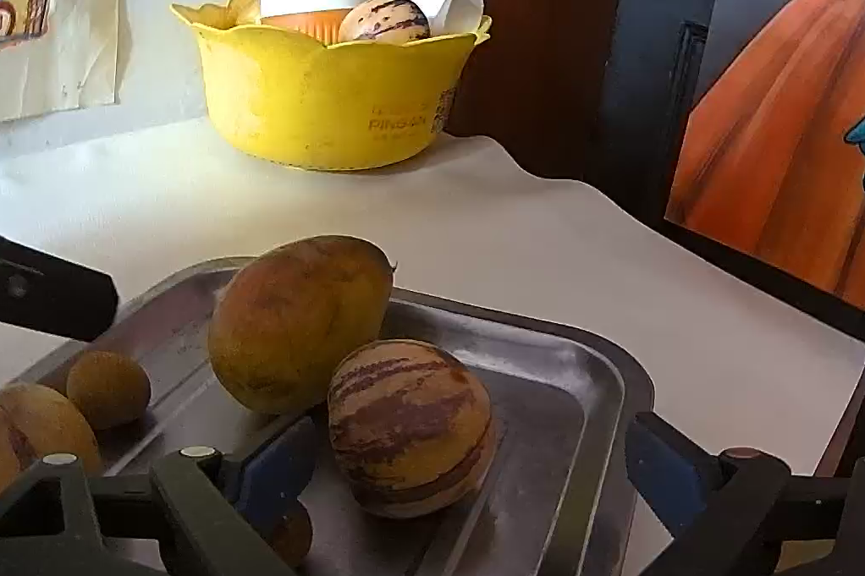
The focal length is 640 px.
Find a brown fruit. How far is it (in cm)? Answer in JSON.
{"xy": [413, 433], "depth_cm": 14.9}
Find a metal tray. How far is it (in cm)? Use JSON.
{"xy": [549, 517], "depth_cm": 17.2}
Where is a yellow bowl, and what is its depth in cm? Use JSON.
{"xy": [295, 101], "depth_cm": 34.1}
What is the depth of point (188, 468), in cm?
8.3
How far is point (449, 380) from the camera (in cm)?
15.9
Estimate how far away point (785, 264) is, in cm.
57.6
